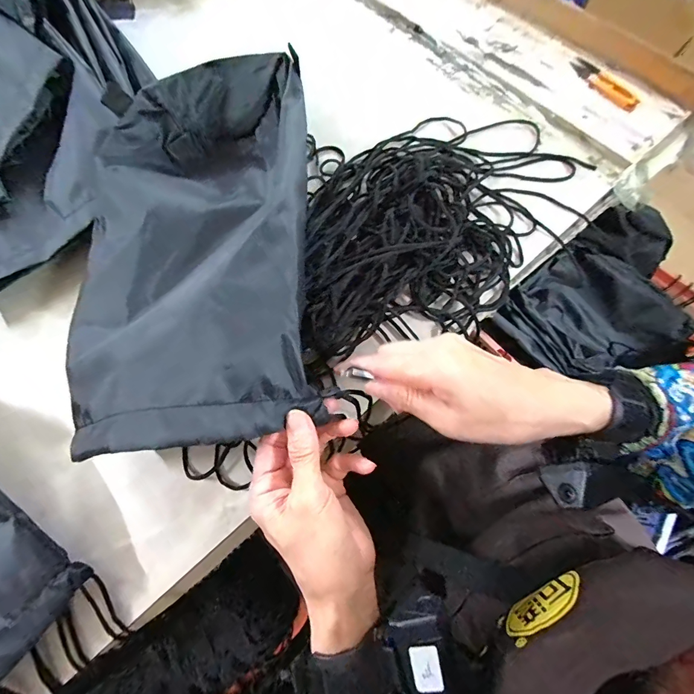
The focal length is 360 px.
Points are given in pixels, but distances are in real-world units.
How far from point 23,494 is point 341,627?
12.96 inches

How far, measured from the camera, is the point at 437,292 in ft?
1.23

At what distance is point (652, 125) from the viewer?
418mm

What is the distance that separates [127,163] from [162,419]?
33.6cm

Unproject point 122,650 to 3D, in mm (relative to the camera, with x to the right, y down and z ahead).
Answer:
(-401, 542, 649)

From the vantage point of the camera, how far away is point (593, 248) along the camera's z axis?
759mm

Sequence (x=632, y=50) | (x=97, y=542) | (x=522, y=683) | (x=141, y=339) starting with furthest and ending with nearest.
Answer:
(x=632, y=50)
(x=97, y=542)
(x=141, y=339)
(x=522, y=683)

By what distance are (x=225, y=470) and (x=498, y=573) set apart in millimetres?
302

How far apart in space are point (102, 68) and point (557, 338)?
2.995ft

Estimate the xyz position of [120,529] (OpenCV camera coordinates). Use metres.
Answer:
(-0.210, 0.169, 0.337)

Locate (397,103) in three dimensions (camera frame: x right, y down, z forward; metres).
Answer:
(0.073, -0.349, 0.521)

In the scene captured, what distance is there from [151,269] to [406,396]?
269mm

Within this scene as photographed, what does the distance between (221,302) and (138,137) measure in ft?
0.91

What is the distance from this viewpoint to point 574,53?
0.46 metres

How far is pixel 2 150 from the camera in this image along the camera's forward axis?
0.41 metres

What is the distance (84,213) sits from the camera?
1.293ft

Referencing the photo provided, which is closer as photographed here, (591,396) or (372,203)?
(591,396)

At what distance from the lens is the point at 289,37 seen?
56.9 cm

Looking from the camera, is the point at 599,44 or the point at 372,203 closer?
the point at 372,203

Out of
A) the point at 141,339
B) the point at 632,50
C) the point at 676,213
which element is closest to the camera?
the point at 141,339

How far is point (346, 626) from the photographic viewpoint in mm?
219

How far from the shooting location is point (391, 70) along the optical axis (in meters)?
0.53

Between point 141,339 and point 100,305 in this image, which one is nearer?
point 141,339
